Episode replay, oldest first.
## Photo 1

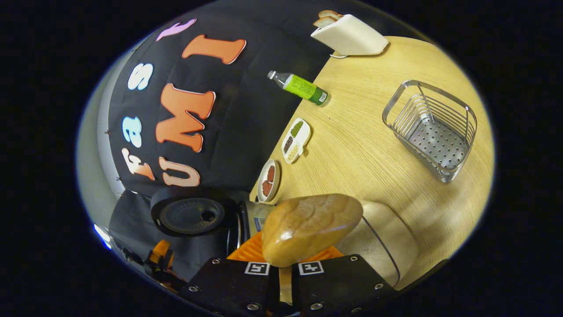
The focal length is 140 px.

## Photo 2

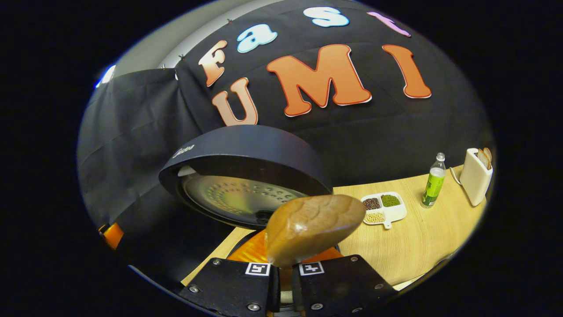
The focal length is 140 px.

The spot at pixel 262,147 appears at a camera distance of 8 cm.
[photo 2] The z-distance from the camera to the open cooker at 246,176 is 8 cm.
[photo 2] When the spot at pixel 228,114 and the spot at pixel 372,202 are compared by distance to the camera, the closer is the spot at pixel 372,202.
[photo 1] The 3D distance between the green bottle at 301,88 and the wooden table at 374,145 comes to 25 cm.
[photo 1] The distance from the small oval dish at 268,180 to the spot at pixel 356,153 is 45 cm.
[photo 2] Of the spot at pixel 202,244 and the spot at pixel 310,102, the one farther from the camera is the spot at pixel 202,244.
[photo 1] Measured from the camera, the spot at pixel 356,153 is 26 cm away.
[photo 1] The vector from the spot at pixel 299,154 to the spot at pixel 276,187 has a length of 18 cm.
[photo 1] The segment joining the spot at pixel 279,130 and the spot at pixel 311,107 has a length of 25 cm.
